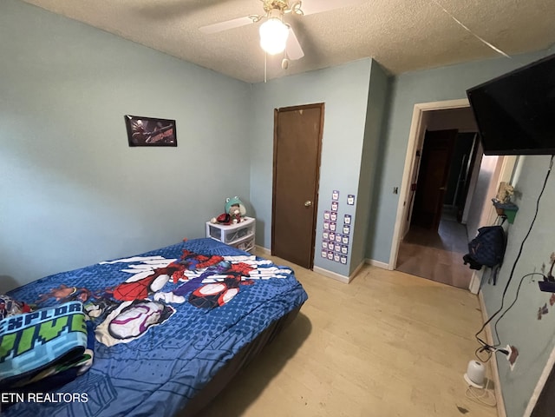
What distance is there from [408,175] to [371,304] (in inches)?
61.7

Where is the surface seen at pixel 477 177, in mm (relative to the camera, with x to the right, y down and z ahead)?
(4318, -665, 4824)

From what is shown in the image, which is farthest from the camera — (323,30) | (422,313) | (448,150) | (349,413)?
(448,150)

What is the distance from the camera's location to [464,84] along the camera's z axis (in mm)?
2230

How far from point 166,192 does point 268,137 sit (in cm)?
147

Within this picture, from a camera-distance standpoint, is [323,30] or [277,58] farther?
[277,58]

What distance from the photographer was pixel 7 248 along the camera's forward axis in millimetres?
1611

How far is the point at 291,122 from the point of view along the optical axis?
276 cm

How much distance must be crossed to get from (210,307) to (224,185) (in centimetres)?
186

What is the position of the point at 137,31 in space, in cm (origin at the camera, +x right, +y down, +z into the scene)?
(-115, -145, 183)

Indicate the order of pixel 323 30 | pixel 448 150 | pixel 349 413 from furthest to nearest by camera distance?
pixel 448 150, pixel 323 30, pixel 349 413

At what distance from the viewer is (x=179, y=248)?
7.57ft

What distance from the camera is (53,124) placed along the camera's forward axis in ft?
5.52

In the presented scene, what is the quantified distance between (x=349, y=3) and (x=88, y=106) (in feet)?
6.66

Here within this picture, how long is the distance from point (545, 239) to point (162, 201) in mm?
3035

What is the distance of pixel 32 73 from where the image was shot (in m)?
1.57

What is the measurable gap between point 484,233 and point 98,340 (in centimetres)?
311

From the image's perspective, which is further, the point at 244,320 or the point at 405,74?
the point at 405,74

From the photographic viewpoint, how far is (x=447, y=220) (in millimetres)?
5504

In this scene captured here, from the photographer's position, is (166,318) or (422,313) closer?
(166,318)

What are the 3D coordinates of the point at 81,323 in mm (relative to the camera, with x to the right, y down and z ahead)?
(-1001, 585, 1138)

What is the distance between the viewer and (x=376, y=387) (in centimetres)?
146

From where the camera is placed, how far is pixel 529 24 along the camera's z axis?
1.54 meters
